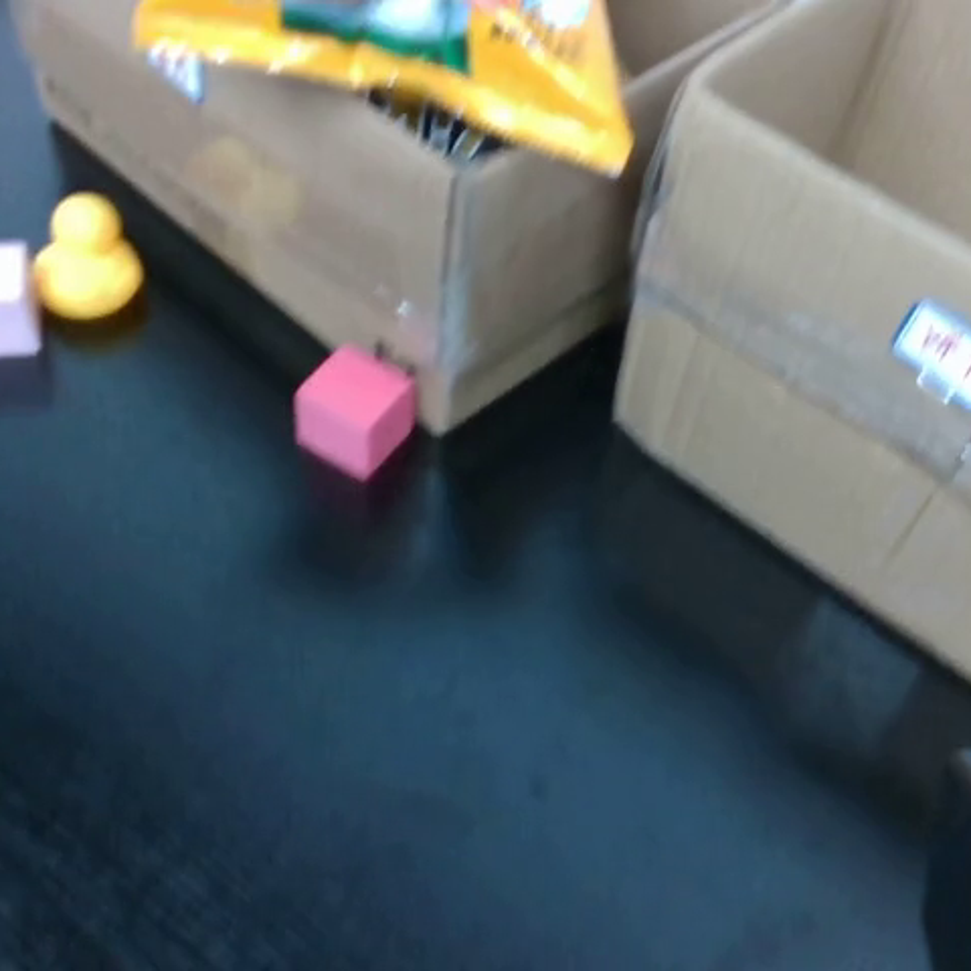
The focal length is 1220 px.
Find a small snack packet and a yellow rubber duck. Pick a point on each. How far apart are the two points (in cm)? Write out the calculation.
Small snack packet: pixel (518, 69), depth ≈ 42.8 cm
Yellow rubber duck: pixel (87, 272), depth ≈ 56.6 cm
Gap across the image ≈ 20.4 cm
Depth gap = 56.6 - 42.8 = 13.8 cm
Distance = √(gap across the image² + depth gap²) = √(20.4² + 13.8²) = 24.6 cm
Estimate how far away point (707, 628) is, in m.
0.515
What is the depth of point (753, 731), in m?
0.487
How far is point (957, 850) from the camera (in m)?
0.111
